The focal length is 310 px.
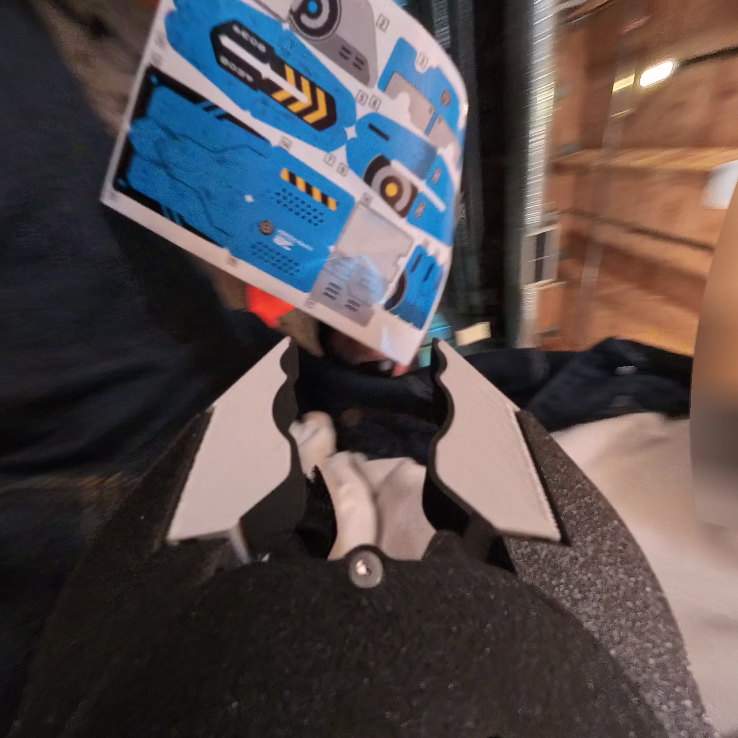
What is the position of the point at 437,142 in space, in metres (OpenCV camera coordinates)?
(0.033, -0.109, 0.149)

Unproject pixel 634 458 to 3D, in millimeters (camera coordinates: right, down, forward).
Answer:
(200, 68, 234)

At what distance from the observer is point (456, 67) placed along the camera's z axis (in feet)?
14.869

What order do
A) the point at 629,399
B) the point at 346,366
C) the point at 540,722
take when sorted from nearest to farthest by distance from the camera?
1. the point at 540,722
2. the point at 346,366
3. the point at 629,399

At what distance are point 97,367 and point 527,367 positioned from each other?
1.059 feet

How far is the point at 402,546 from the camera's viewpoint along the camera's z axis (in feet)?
0.570

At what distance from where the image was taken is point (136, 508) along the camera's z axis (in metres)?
0.064

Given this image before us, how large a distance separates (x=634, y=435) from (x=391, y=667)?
0.982ft

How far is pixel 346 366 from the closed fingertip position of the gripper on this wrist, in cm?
10.2

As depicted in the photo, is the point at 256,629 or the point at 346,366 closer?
the point at 256,629

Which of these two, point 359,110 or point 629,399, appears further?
point 629,399

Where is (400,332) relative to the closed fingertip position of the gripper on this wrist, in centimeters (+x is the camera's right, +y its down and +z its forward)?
(1.6, -0.5, 0.9)

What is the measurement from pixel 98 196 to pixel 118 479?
5.45 inches

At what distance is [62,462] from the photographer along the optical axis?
0.124 metres

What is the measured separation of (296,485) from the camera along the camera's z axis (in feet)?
0.233

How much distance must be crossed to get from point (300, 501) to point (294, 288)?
10.2 cm

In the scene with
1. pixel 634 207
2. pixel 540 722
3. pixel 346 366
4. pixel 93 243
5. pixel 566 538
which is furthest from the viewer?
pixel 634 207

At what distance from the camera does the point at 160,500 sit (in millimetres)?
66

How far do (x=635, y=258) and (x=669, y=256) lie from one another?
0.397 metres

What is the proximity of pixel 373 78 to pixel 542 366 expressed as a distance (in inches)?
10.64

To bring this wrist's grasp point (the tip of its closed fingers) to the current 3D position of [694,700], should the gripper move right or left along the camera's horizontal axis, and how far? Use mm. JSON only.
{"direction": "right", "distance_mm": 44}

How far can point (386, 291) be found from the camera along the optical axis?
15.6 cm

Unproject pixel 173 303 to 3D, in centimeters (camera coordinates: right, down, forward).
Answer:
(-11.6, -3.8, 18.3)

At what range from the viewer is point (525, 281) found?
386.1 centimetres

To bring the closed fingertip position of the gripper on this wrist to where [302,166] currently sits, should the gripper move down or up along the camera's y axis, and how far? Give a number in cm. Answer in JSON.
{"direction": "up", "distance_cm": 7.4}

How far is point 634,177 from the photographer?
268.6cm

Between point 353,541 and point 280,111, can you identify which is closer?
point 280,111
